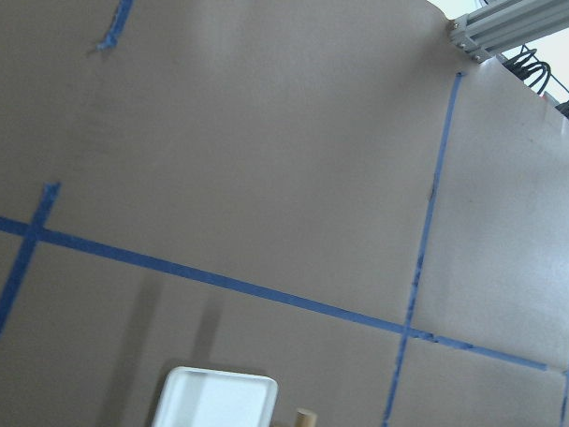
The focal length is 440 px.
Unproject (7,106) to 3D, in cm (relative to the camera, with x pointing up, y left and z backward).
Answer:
(7.8, 20.1, -31.6)

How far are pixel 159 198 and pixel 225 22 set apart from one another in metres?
0.176

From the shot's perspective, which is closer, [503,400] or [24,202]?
[24,202]

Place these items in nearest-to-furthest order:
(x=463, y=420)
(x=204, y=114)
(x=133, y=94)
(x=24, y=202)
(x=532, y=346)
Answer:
1. (x=24, y=202)
2. (x=133, y=94)
3. (x=204, y=114)
4. (x=463, y=420)
5. (x=532, y=346)

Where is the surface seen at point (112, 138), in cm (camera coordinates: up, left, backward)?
(6.1, 13.8, -35.3)

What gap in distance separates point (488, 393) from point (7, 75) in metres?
0.656

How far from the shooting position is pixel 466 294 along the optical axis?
1.882 feet

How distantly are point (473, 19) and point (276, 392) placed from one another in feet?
1.628

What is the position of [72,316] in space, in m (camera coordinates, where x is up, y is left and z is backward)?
(-0.078, 0.161, -0.334)

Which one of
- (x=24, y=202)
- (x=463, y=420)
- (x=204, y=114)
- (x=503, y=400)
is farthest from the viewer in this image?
(x=503, y=400)

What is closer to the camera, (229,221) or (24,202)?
(24,202)

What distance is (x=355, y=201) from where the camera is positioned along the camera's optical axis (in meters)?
0.481

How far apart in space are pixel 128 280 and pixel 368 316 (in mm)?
262

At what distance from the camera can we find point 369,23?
50.0cm

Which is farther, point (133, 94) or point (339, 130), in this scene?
point (339, 130)

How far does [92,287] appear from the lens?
1.121ft

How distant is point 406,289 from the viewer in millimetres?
518

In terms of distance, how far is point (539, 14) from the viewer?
478 millimetres

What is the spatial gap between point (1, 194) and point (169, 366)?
7.36 inches

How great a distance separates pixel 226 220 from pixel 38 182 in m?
0.152

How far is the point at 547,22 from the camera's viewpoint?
1.599 ft

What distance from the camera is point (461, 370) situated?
56.5cm

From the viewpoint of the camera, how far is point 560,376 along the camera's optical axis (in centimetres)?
69.0
